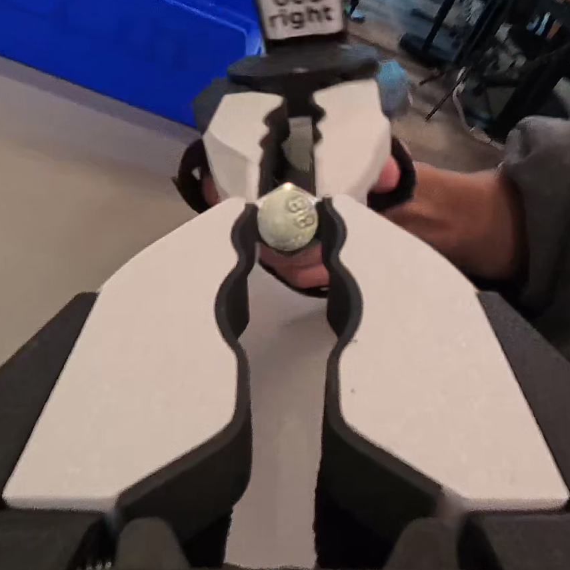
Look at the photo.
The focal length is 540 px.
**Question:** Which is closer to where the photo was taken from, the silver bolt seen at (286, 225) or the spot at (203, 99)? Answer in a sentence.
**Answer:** Looking at the silver bolt seen at (286, 225) and the spot at (203, 99), the camera sits closer to the silver bolt seen at (286, 225).

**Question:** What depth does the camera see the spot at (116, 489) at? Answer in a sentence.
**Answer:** The spot at (116, 489) is at a depth of 6.6 cm.

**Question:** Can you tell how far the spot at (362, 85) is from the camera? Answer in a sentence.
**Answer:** From the lens, the spot at (362, 85) is about 22.0 cm away.

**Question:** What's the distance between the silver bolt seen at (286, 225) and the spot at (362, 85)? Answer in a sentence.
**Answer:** Taking depth into account, the silver bolt seen at (286, 225) and the spot at (362, 85) are 11.8 cm apart.

